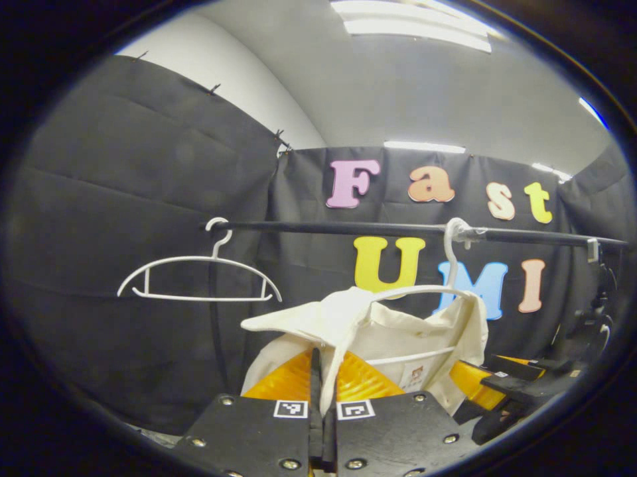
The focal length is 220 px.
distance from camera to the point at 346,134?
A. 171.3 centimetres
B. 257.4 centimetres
B

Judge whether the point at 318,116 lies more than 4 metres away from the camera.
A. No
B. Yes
A

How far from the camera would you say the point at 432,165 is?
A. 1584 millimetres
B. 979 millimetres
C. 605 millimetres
B

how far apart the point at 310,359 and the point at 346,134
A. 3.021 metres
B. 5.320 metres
A

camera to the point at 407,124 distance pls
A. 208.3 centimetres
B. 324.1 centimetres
A

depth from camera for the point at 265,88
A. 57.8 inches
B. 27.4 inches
A

